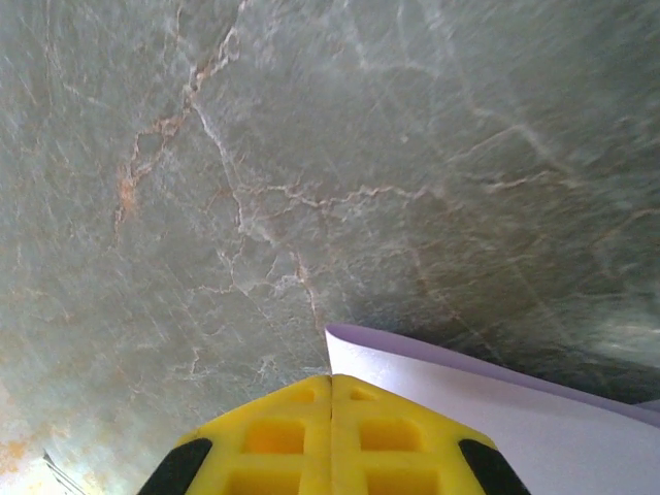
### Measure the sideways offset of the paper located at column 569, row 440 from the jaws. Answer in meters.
0.051 m to the right, approximately.

